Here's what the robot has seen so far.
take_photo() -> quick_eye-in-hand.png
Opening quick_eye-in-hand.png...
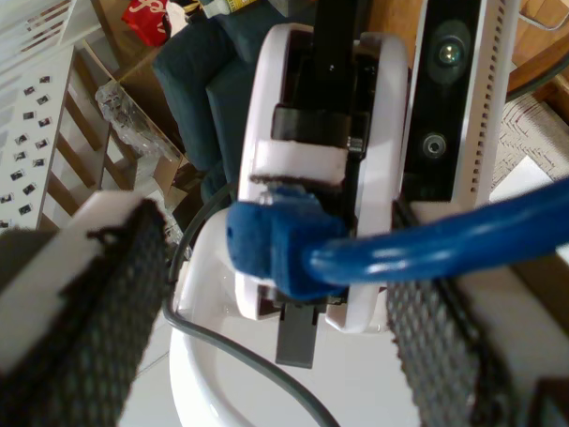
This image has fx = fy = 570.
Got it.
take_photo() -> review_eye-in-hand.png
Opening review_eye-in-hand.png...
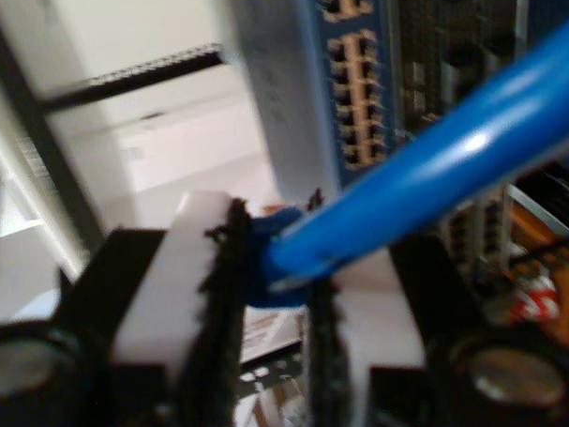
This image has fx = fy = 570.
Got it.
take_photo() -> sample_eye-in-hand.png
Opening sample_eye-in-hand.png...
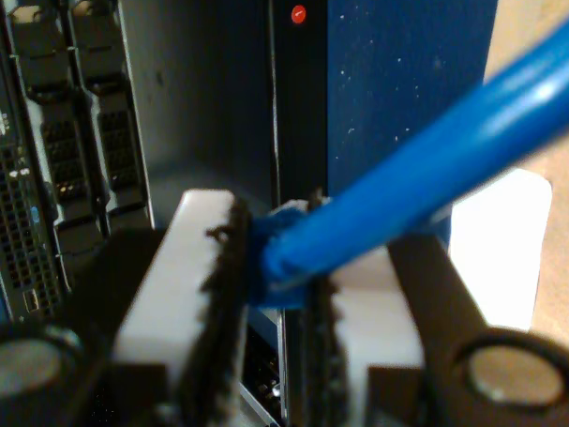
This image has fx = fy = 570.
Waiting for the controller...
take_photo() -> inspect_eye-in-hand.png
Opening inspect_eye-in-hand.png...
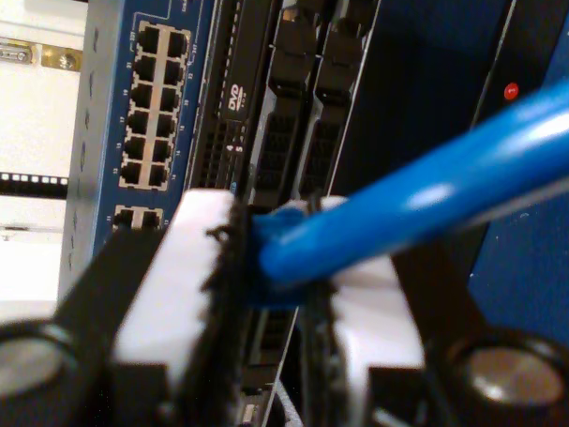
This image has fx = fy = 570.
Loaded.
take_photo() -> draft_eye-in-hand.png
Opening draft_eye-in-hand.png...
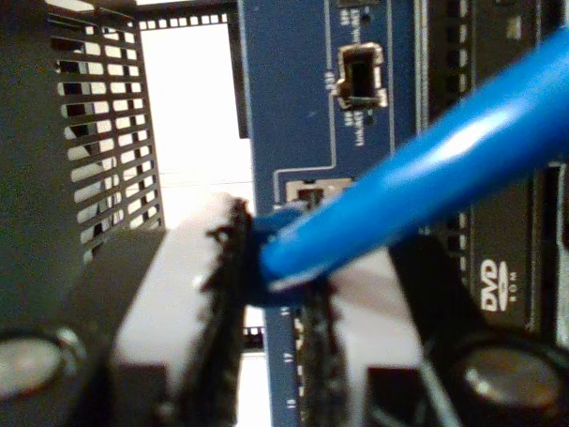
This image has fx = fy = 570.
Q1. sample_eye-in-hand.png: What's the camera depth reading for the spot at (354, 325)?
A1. It's about 7 cm away.

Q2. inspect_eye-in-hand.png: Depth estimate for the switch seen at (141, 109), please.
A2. Estimated at 30 cm.

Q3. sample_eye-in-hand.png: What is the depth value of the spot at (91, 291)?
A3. Looks like 8 cm.

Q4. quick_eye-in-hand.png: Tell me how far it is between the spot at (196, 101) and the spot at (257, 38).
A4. Roughly 31 cm.

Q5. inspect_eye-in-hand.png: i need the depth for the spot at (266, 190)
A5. About 33 cm.

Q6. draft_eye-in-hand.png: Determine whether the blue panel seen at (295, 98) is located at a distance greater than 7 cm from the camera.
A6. Yes

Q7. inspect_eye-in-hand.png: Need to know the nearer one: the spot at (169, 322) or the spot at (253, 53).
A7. the spot at (169, 322)

